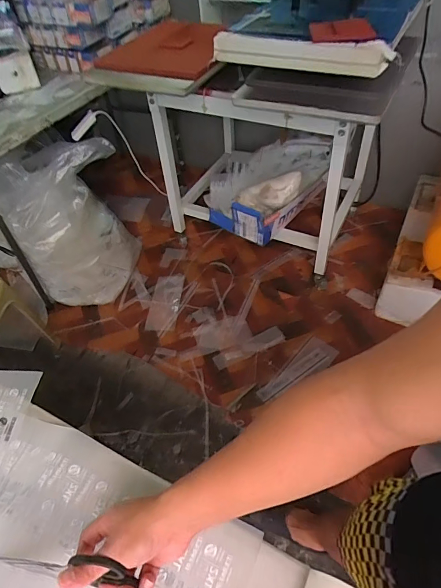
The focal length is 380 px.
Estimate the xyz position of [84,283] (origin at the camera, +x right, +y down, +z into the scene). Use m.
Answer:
(-0.574, -0.043, 1.609)

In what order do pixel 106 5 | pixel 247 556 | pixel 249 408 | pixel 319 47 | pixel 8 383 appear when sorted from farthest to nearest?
pixel 106 5
pixel 249 408
pixel 319 47
pixel 8 383
pixel 247 556

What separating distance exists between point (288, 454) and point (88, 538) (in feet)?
0.837

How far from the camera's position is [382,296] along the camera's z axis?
4.732 feet

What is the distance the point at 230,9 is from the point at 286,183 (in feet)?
2.417

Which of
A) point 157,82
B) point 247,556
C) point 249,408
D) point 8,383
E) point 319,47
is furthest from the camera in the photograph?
point 249,408

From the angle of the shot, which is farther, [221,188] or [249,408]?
[221,188]

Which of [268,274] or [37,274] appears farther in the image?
[268,274]

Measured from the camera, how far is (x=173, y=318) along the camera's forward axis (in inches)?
63.58

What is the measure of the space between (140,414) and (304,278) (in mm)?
912

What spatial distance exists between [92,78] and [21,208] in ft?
1.668

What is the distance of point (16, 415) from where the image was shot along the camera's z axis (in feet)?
1.960

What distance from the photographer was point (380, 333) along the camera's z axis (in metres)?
1.502

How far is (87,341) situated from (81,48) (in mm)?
1191

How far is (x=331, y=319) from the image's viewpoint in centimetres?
154.3

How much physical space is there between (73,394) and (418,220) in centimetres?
151.7

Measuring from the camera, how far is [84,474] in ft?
1.712

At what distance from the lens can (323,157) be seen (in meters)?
1.765

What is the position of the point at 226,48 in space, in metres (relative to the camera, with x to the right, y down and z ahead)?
(0.015, -0.603, 0.940)

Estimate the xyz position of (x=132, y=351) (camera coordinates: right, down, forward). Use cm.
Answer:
(-35.4, 23.0, 154.3)

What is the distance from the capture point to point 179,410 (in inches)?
53.57

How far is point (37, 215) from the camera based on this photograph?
1.345m

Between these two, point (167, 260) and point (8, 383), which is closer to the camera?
point (8, 383)
